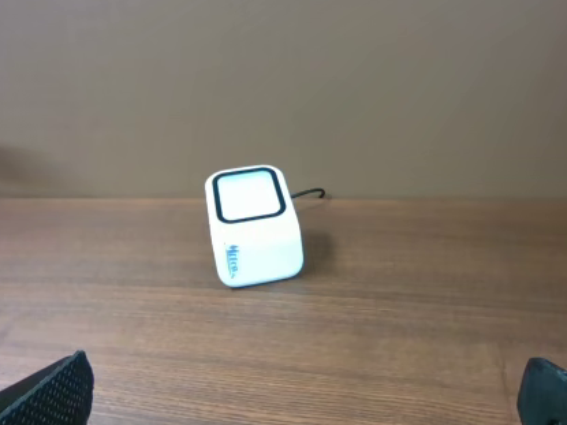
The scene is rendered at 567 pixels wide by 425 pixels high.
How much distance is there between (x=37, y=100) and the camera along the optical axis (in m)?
0.687

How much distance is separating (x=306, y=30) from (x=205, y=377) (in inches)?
16.35

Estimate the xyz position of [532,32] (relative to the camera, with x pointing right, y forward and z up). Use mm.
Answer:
(282, 486, 204)

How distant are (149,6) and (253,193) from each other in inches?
11.79

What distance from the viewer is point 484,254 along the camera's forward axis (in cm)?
46.3

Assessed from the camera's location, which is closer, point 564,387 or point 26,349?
point 564,387

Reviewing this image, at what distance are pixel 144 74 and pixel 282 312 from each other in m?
0.404

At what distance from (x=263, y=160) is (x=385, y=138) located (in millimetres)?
177

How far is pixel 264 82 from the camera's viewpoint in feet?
1.933

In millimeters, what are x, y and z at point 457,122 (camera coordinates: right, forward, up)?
(220, 551, 114)

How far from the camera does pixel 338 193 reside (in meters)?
0.636

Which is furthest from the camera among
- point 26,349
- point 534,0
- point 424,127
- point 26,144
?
point 26,144

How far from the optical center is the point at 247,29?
22.18 inches

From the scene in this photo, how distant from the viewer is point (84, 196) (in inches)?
29.37

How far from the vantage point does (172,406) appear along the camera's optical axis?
1.072ft

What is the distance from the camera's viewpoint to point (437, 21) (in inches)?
19.93

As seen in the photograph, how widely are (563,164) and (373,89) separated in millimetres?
259

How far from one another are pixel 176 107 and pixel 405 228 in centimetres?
35.8

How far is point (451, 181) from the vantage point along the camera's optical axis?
0.587 meters

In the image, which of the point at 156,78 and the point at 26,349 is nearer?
the point at 26,349

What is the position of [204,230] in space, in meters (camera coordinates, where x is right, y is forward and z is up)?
(-0.103, 0.587, -0.023)

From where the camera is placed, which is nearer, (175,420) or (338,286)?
(175,420)

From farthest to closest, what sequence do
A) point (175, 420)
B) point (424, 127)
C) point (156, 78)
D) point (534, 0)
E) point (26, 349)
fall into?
point (156, 78), point (424, 127), point (534, 0), point (26, 349), point (175, 420)
